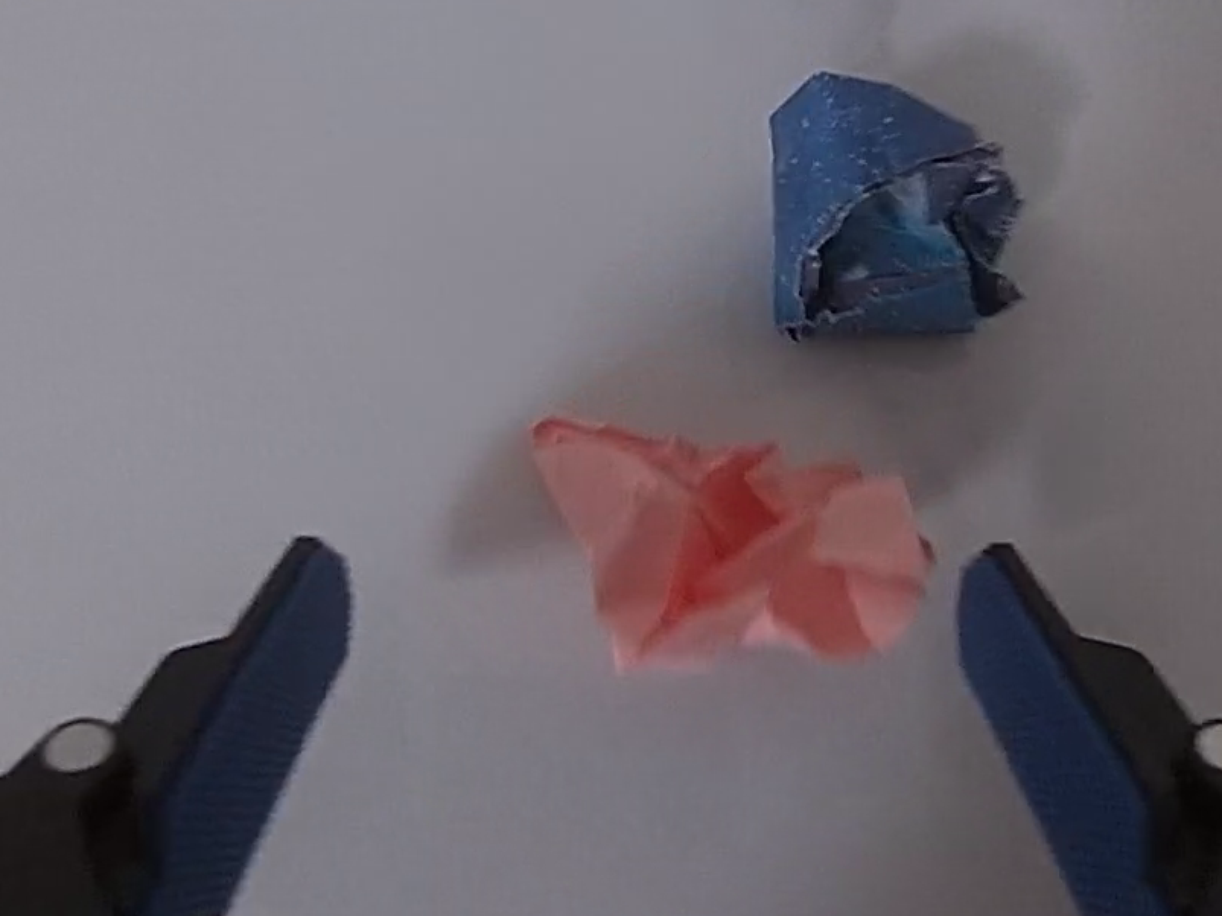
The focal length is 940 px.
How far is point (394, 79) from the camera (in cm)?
17.3
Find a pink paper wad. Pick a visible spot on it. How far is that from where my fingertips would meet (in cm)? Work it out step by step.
Where the fingertips would meet: pixel (649, 567), depth ≈ 13.1 cm
Pink paper wad: pixel (735, 559), depth ≈ 12.1 cm
Forward = object depth - fingertip depth = 12.1 - 13.1 = -1.0 cm
Right of the fingertips ≈ 1.1 cm
Down from the fingertips ≈ -0.3 cm
Straight-line distance = sqrt(forward^2 + right^2 + down^2) = sqrt((-1.0)^2 + 1.1^2 + (-0.3)^2) = 1.5 cm
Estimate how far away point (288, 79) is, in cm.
17.2
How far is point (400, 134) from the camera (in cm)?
16.7
